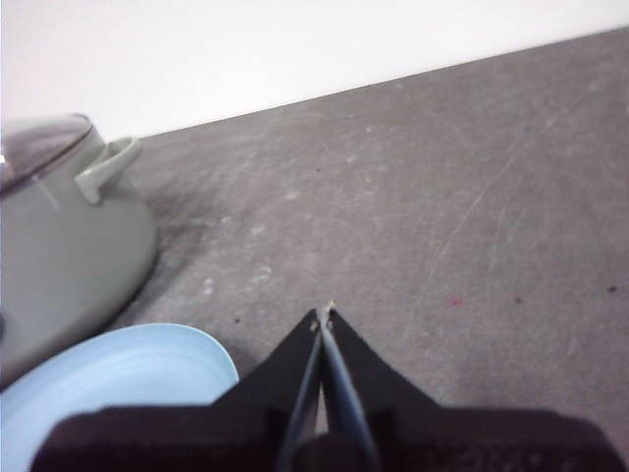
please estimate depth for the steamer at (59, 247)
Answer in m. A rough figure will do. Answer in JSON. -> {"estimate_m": 0.32}
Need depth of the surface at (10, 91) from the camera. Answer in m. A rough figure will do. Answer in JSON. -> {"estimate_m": 0.82}
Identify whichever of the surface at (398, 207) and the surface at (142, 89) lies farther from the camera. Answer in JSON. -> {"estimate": "surface at (142, 89)"}
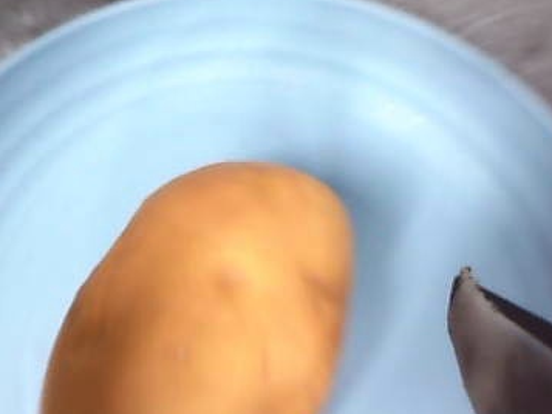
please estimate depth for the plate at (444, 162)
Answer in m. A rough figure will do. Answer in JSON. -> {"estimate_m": 0.20}
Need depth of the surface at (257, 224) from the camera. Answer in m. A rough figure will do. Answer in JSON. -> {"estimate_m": 0.14}
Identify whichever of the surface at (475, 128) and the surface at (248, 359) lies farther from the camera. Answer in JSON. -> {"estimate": "surface at (475, 128)"}
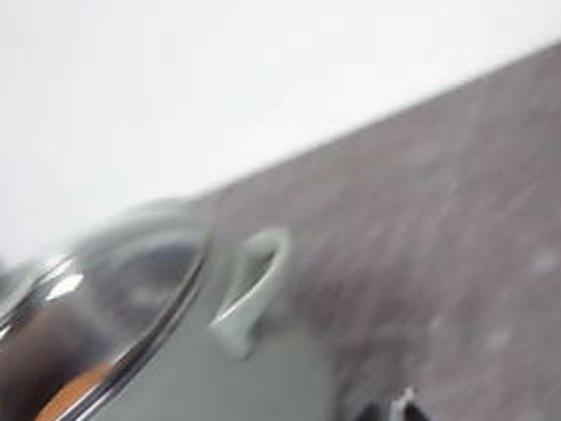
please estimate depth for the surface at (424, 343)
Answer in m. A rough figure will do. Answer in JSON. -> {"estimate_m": 0.50}
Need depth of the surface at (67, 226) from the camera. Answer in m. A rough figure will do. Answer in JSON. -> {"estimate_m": 1.08}
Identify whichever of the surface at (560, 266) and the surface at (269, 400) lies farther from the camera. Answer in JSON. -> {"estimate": "surface at (560, 266)"}
